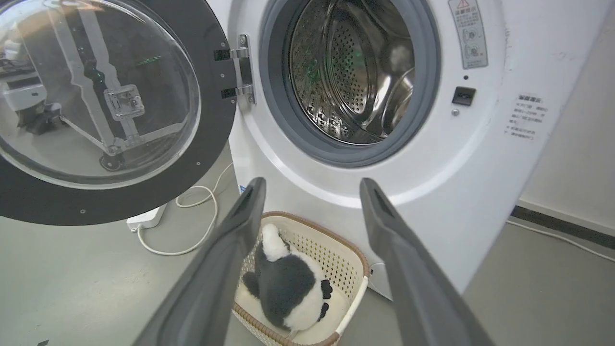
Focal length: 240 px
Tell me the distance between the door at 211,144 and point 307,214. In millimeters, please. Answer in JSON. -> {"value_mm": 273}
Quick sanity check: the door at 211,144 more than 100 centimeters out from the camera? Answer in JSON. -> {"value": false}
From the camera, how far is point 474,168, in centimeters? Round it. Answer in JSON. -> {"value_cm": 30}
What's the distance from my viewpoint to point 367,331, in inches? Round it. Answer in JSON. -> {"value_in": 20}
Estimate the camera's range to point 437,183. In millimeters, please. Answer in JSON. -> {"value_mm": 345}
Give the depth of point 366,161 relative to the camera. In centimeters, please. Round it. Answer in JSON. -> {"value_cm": 43}
